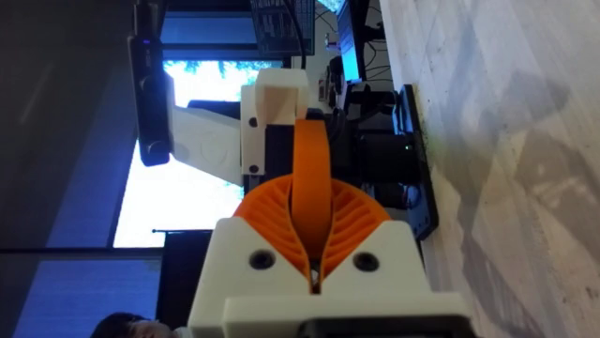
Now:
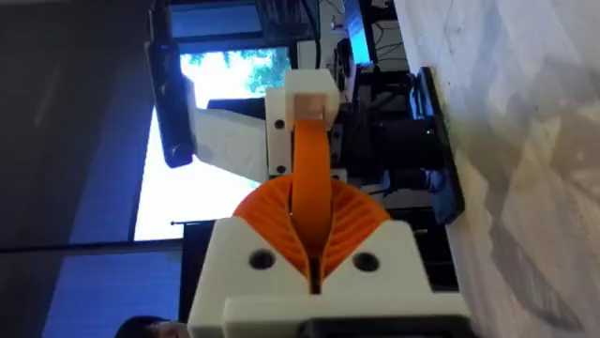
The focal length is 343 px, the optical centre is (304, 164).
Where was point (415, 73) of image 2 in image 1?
[398, 90]
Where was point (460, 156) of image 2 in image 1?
[436, 171]
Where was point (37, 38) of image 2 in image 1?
[29, 37]
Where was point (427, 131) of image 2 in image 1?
[406, 147]
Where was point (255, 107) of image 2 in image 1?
[234, 108]
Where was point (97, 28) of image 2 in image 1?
[93, 31]
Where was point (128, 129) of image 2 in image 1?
[116, 133]
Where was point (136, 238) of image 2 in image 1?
[115, 245]
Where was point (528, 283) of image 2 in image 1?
[494, 297]
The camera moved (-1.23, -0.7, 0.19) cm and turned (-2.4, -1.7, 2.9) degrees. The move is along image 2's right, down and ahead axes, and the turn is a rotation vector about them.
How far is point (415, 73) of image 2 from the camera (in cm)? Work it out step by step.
In image 1: (398, 90)
Lens distortion: small
Without the rotation = (398, 90) rotated by (2.4, 1.7, -2.9) degrees = (406, 69)
Shift in x = 406 - 415 = -9 px, too small to triangulate
Estimated depth ≈ 51.4 cm
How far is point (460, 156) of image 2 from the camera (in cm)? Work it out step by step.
In image 1: (436, 171)
Lens distortion: small
Without the rotation = (436, 171) rotated by (2.4, 1.7, -2.9) degrees = (448, 150)
Shift in x = 448 - 460 = -12 px
Pixels from centre = 448 - 304 = 144 px
Depth = (focal length * move right - pixels from centre * move ahead) / shift = (343 * (-1.23) - 144 * 0.19) / (-12) = (-421.89 - 27.36) / (-12) = -449.25 / (-12) = 37.4 cm
